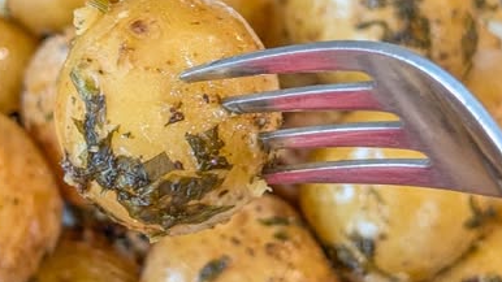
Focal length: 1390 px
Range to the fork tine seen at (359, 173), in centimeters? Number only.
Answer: 22.9
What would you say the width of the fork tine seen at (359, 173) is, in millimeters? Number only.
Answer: 4
